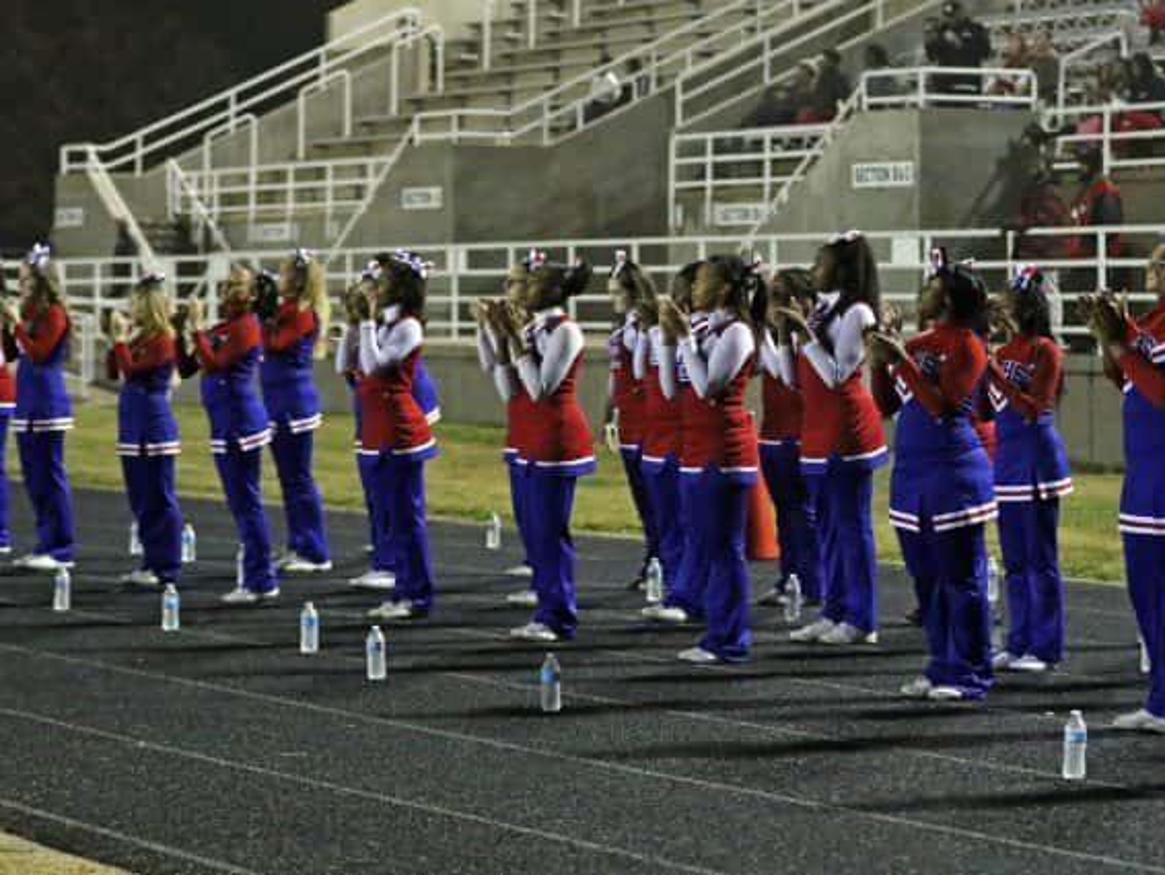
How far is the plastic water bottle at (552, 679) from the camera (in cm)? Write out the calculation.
Edge pixels: (551, 653), (551, 713)
Physical size ≈ 24.6 cm
Size in pixels = 713 - 653 = 60 px
Focal length ≈ 3000 px
Depth = focal length × physical size / size in pixels = 3000 × 24.6 / 60 = 1230.0 cm
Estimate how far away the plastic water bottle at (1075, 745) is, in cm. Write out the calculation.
Edge pixels: (1076, 709), (1073, 781)
Physical size ≈ 25.1 cm
Size in pixels = √((1076 - 1073)² + (781 - 709)²) = 72 px
Depth = focal length × physical size / size in pixels = 3000 × 25.1 / 72 = 1045.8 cm
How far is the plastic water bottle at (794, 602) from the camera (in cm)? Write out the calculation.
Edge pixels: (796, 575), (789, 624)
Physical size ≈ 26.0 cm
Size in pixels = √((796 - 789)² + (624 - 575)²) = 49 px
Depth = focal length × physical size / size in pixels = 3000 × 26.0 / 49 = 1591.8 cm
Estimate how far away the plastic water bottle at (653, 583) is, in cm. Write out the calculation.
Edge pixels: (653, 557), (653, 604)
Physical size ≈ 25.7 cm
Size in pixels = 604 - 557 = 47 px
Depth = focal length × physical size / size in pixels = 3000 × 25.7 / 47 = 1640.4 cm
